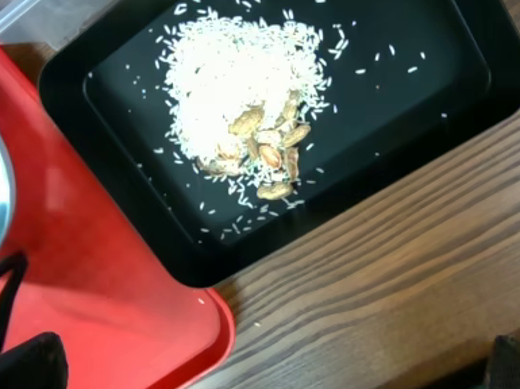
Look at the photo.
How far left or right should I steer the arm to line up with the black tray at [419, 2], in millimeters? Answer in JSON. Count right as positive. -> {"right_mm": 91}
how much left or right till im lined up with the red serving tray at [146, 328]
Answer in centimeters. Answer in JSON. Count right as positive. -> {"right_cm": -11.3}
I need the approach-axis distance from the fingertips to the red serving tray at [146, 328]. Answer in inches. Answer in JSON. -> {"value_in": 8.8}
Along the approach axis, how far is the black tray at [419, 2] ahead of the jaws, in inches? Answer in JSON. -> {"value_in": 9.3}
